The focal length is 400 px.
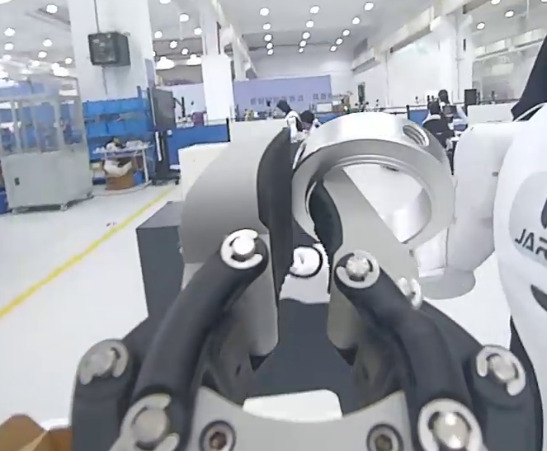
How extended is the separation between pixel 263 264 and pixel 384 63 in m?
8.390

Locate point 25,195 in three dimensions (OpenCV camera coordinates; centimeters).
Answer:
(-369.0, -43.8, 597.8)

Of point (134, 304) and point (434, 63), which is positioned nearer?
point (134, 304)

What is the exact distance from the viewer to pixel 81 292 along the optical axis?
10.546 feet

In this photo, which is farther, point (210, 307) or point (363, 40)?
point (363, 40)

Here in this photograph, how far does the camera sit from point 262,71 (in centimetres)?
772.9

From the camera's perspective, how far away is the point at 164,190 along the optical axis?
21.937 feet

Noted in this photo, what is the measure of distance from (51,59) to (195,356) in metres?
8.625

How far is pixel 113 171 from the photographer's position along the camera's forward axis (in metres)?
6.896

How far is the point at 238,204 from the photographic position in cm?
10.1

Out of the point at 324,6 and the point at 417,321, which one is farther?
the point at 324,6

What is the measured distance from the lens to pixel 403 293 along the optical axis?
0.088 metres

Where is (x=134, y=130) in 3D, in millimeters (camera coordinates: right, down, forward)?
(-2297, -1562, 6495)

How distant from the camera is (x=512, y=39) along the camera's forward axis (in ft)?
22.701

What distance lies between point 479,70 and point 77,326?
808.7 centimetres

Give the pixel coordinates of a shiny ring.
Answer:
[416, 220]

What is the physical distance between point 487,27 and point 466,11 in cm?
55.8

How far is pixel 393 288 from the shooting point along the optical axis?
0.281 ft
